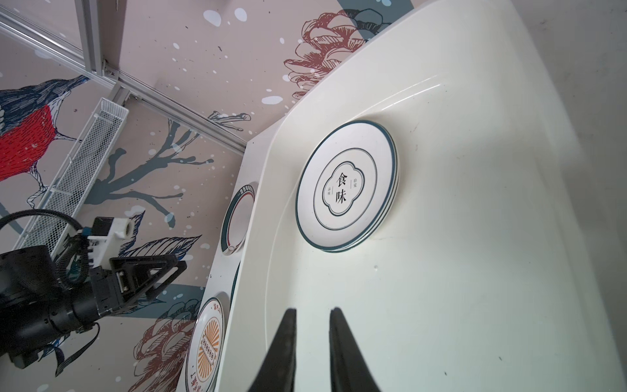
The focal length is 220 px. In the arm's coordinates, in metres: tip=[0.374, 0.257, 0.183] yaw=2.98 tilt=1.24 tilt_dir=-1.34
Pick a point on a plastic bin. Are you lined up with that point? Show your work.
Plastic bin: at (475, 271)
Spot straight below the gripper: (450, 333)
Offset right in the image: about 0.034 m
Offset up in the image: about 0.040 m
Image right, in the arm's axes = (cos(yaw), sin(yaw)) = (cos(2.98), sin(2.98)) = (-0.987, 0.161)
Image up, in the arm's axes = (-sin(yaw), cos(yaw)) = (-0.161, -0.987)
Move = offset right * image right + offset up * image up = 0.034 * (-0.987, 0.161) + 0.040 * (-0.161, -0.987) = (-0.040, -0.034) m
Target = tip + move = (0.374, 0.257) + (-0.040, -0.034) = (0.334, 0.223) m
Length of the move = sqrt((-0.040)^2 + (-0.034)^2) = 0.052 m
Lined up (within 0.02 m)? 0.052 >= 0.02, so no
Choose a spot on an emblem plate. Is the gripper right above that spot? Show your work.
Emblem plate: at (346, 185)
Spot straight below the gripper: (450, 333)
Offset right in the image: about -0.074 m
Offset up in the image: about 0.171 m
Image right, in the arm's axes = (cos(yaw), sin(yaw)) = (cos(2.98), sin(2.98)) = (-0.987, 0.161)
Image up, in the arm's axes = (-sin(yaw), cos(yaw)) = (-0.161, -0.987)
Move = offset right * image right + offset up * image up = -0.074 * (-0.987, 0.161) + 0.171 * (-0.161, -0.987) = (0.046, -0.181) m
Target = tip + move = (0.374, 0.257) + (0.046, -0.181) = (0.420, 0.076) m
Length of the move = sqrt(0.046^2 + (-0.181)^2) = 0.187 m
Lined up (within 0.02 m)? 0.187 >= 0.02, so no
